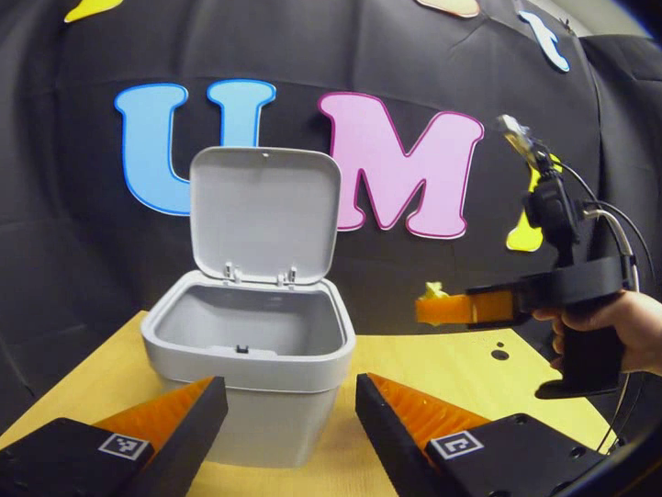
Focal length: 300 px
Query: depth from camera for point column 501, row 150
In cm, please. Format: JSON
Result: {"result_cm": 56.5}
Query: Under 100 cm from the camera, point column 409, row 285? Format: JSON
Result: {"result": true}
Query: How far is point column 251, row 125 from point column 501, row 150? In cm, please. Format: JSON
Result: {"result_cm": 55.3}
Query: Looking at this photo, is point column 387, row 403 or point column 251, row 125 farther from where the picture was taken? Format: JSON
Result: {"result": "point column 251, row 125"}
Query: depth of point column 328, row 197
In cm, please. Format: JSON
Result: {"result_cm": 37.2}
